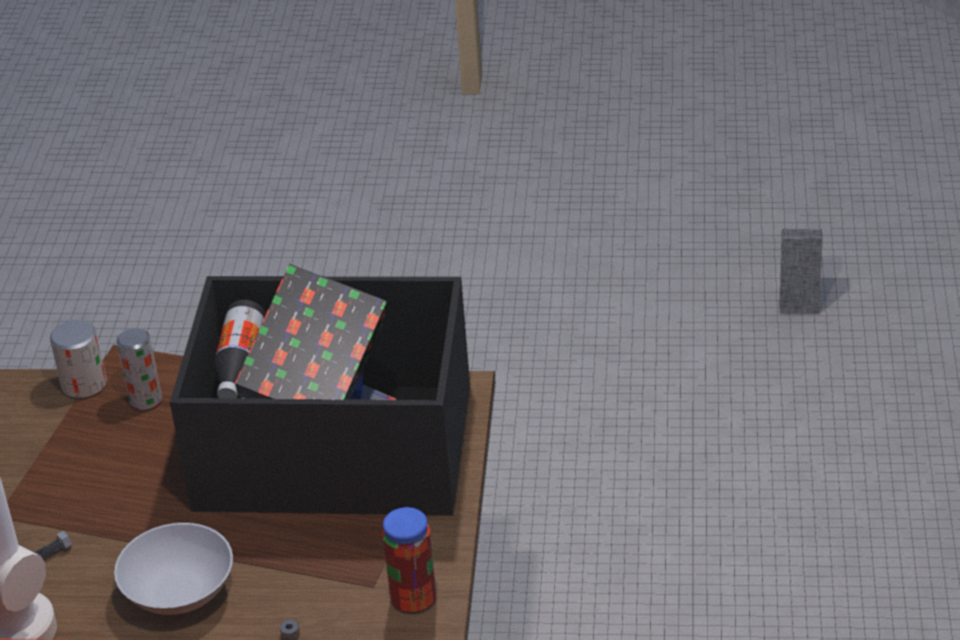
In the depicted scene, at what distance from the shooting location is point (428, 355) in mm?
3396

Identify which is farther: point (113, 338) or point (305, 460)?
point (113, 338)

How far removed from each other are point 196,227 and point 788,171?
1.418m

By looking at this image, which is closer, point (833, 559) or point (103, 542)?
point (103, 542)

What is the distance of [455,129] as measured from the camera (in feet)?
17.552

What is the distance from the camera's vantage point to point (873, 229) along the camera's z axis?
16.164ft

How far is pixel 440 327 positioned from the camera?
11.017 feet

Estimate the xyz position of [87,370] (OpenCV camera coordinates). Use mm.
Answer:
(-630, 81, 3439)

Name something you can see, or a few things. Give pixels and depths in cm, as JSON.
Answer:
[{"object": "bolt", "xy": [55, 545], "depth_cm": 318.9}]

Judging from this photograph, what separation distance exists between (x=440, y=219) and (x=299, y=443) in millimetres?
1968

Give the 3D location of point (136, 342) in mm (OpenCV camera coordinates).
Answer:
(-539, 35, 3363)

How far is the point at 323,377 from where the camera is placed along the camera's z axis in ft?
10.344

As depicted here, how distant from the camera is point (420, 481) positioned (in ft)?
10.405

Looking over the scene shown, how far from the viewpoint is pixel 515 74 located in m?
5.531

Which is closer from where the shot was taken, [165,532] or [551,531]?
[165,532]

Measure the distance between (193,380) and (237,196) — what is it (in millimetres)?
2010

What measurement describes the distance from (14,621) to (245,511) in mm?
398

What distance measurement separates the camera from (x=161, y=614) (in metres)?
3.090
